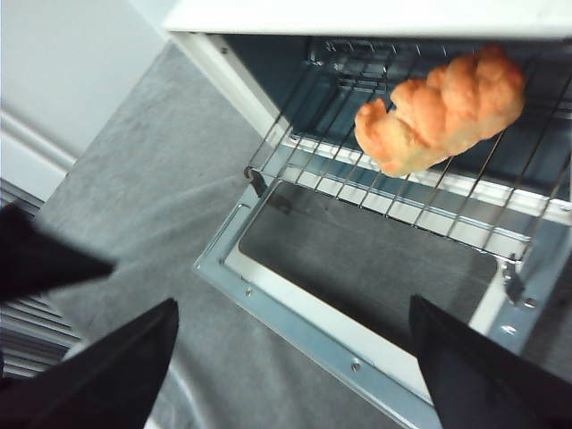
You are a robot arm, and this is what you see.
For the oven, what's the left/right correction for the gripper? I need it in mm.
Roughly 30 millimetres to the right.

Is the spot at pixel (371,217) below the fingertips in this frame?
No.

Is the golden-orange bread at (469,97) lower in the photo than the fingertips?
No.

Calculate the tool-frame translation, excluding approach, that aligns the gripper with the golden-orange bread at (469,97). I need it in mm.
Move the gripper 105 millimetres to the right and 49 millimetres up.

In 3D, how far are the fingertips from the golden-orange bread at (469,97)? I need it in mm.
Roughly 186 millimetres.

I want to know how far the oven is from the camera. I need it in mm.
Its depth is about 390 millimetres.

